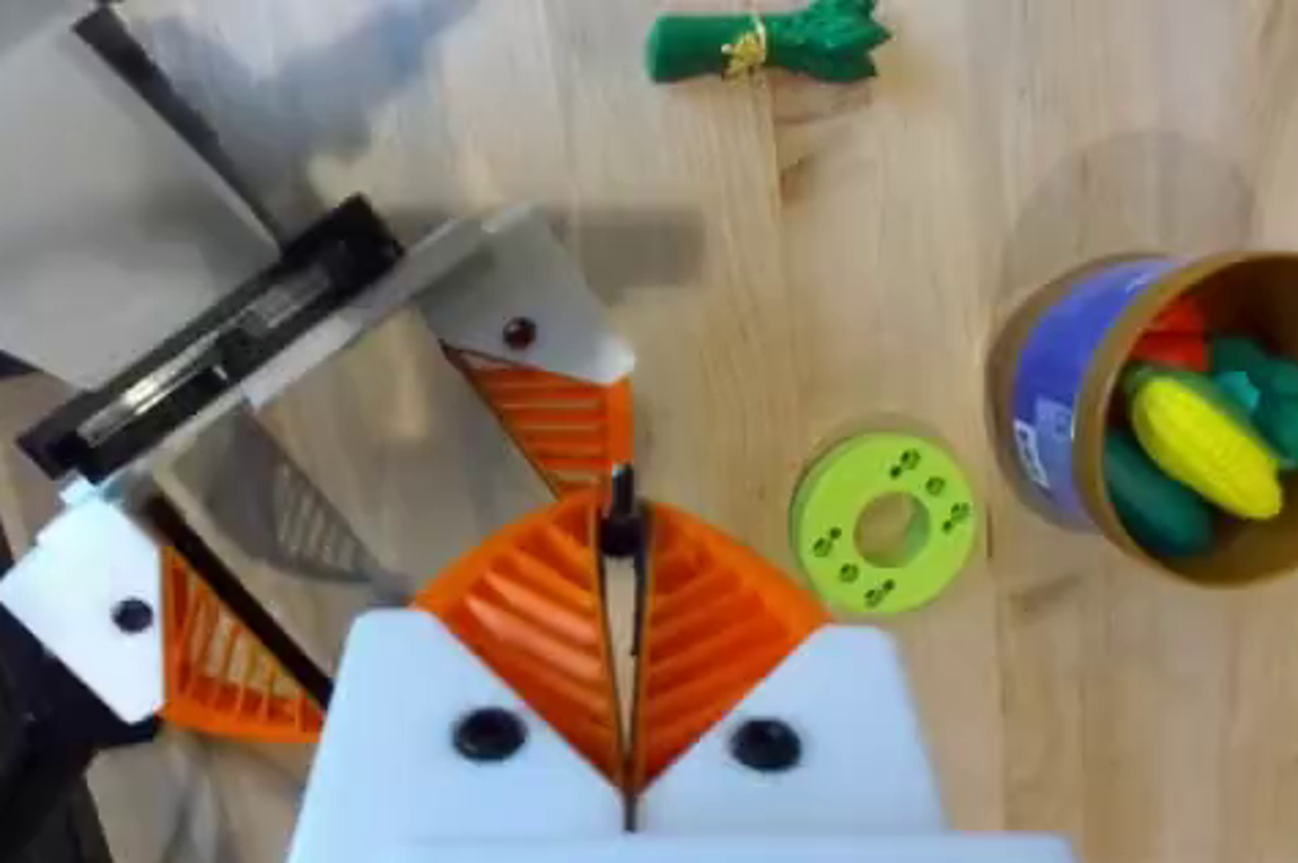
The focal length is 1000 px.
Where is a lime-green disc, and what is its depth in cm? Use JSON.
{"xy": [884, 468], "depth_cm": 46.2}
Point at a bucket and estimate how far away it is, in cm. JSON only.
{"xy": [1285, 299], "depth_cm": 42.0}
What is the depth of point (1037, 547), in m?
0.508
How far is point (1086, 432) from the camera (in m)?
0.394
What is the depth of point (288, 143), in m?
0.411
